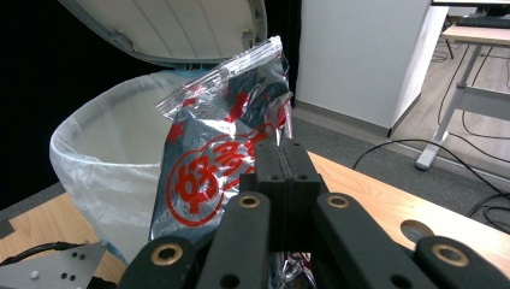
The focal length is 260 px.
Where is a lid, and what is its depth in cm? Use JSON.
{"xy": [175, 33], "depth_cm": 29.4}
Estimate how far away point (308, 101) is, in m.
2.049
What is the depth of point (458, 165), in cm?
150.1
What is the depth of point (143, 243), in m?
0.214
